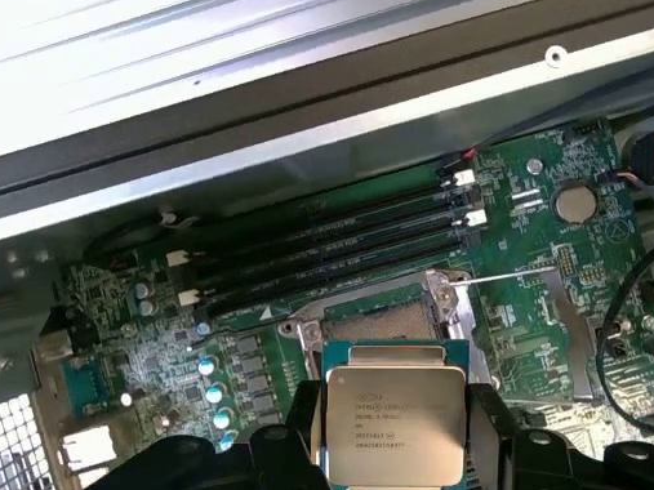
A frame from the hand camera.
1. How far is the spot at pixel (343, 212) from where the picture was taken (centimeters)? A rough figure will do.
It's about 27 cm away.
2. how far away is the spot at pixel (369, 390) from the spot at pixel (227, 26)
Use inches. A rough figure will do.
About 10 in.
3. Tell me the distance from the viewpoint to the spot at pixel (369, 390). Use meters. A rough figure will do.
I'd say 0.14 m.
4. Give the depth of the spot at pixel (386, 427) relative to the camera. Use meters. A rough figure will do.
Close to 0.14 m.
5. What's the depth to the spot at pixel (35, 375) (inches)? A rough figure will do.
The depth is 10 in.
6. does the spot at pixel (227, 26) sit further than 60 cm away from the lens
No
